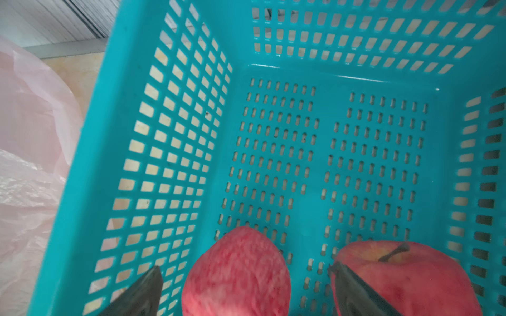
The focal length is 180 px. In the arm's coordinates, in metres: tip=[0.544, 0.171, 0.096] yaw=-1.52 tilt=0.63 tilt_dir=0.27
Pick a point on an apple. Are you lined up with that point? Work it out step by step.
Apple: at (232, 287)
Where the gripper would land if lowered straight down: (256, 254)
Offset right in the image ≈ -0.013 m
Offset up in the image ≈ -0.015 m
Image right, in the arm's axes = (cos(yaw), sin(yaw)) = (cos(-1.52), sin(-1.52)) = (0.051, -0.999)
Image up, in the arm's axes = (-sin(yaw), cos(yaw)) = (0.999, 0.051)
Move = offset right · image right + offset up · image up = -0.013 · (0.051, -0.999) + (-0.015) · (0.999, 0.051) = (-0.016, 0.012) m
Goal = tip + move = (0.544, 0.171) + (-0.016, 0.012) = (0.528, 0.183) m
Distance to move = √((-0.016)² + 0.012²) = 0.02000 m
Lined up (within 0.02 m)? 0.02000 ≥ 0.02, so no
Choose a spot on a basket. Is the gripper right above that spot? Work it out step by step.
Basket: at (169, 137)
Where the gripper would land if lowered straight down: (256, 254)
Offset right in the image ≈ -0.059 m
Offset up in the image ≈ 0.072 m
Image right, in the arm's axes = (cos(yaw), sin(yaw)) = (cos(-1.52), sin(-1.52)) = (0.051, -0.999)
Image up, in the arm's axes = (-sin(yaw), cos(yaw)) = (0.999, 0.051)
Move = offset right · image right + offset up · image up = -0.059 · (0.051, -0.999) + 0.072 · (0.999, 0.051) = (0.069, 0.063) m
Goal = tip + move = (0.544, 0.171) + (0.069, 0.063) = (0.613, 0.234) m
Distance to move = √(0.069² + 0.063²) = 0.093 m
Lined up (within 0.02 m)? 0.093 ≥ 0.02, so no
